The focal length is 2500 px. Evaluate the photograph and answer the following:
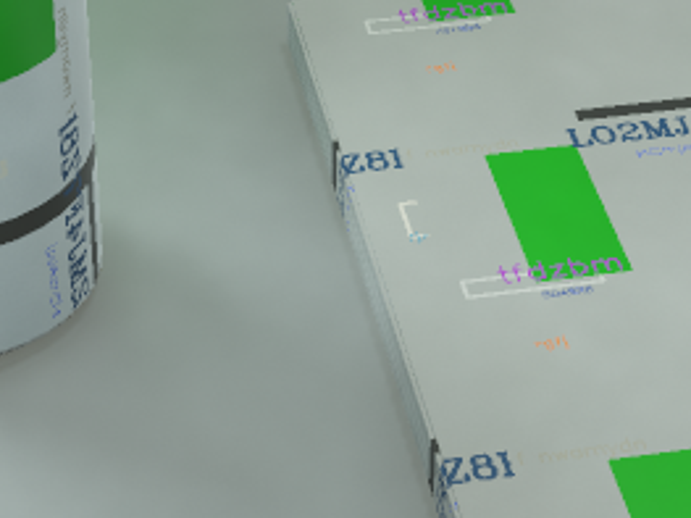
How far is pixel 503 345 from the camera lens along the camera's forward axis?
57.6cm

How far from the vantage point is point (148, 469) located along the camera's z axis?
56.4 centimetres

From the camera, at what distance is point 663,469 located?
1.790 ft

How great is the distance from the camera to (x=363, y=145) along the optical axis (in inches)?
24.94

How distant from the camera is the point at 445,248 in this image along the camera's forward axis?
0.603 meters

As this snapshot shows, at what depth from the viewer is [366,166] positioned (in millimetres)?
627

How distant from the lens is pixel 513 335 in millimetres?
579
